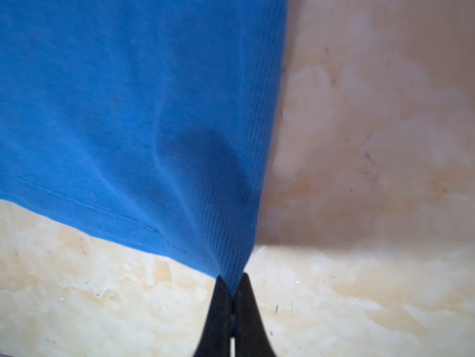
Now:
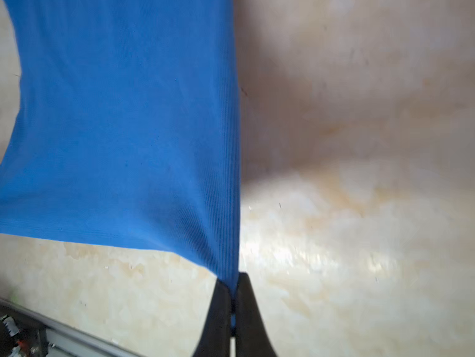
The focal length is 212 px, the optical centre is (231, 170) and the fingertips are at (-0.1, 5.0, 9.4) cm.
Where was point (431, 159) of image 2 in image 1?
out of view
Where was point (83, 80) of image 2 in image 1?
out of view
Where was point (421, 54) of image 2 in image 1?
out of view
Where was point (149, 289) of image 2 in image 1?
[135, 318]
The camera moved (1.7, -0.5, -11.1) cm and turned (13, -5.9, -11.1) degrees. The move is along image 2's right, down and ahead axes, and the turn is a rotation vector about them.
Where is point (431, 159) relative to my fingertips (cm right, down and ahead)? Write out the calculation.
Match in image 1: out of view, so can't triangulate
Depth by eye ≈ 14.2 cm
Right of the camera = (x - centre x) · depth / focal length = (431 - 231) · 14.2 / 212 = 13.4 cm
Down from the camera = (y - centre y) · depth / focal length = (159 - 170) · 14.2 / 212 = -0.7 cm
From the fingertips = (right, down, depth) - fingertips = (13.4, -0.7, 14.2) - (-0.1, 5.0, 9.4) = (13.5, -5.7, 4.8) cm
Between the fingers? no
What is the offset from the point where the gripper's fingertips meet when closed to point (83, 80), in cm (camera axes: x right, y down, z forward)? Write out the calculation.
Match in image 1: out of view, so can't triangulate
Depth by eye ≈ 24.1 cm
Right of the camera ≈ -16.9 cm
Down from the camera ≈ -9.7 cm
From the fingertips = (right, down, depth) - fingertips = (-16.9, -9.7, 24.1) - (-0.1, 5.0, 9.4) = (-16.8, -14.7, 14.7) cm
Between the fingers? no
